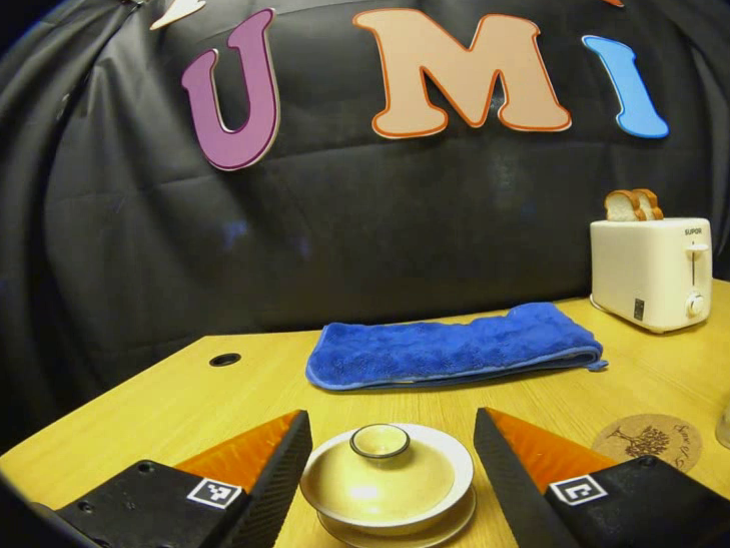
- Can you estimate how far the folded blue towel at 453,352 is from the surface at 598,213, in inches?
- 15.7 inches
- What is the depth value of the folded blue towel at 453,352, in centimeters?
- 30.4 centimeters
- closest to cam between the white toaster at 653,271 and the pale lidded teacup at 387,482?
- The pale lidded teacup
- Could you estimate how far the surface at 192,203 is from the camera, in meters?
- 0.524 meters
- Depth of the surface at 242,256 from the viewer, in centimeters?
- 54.1 centimeters
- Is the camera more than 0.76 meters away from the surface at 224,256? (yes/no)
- No
